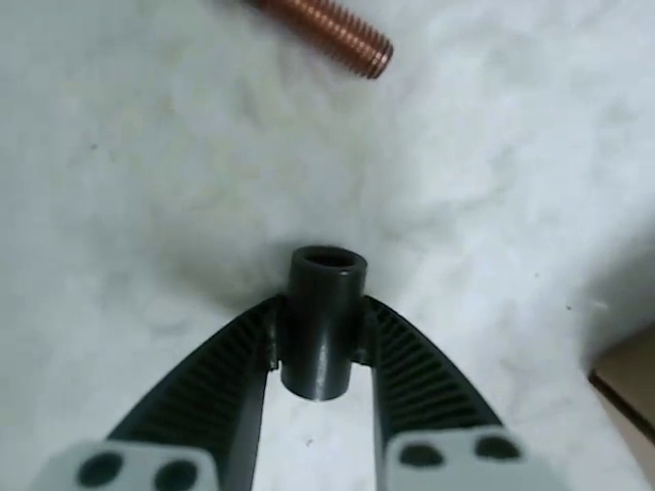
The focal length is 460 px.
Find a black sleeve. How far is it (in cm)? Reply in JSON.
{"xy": [325, 318], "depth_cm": 11.3}
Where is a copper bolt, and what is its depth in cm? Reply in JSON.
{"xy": [333, 31], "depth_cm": 9.8}
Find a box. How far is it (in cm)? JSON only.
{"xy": [629, 384], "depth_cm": 12.8}
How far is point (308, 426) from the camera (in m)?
0.141
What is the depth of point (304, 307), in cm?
11.3
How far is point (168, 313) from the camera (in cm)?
12.5
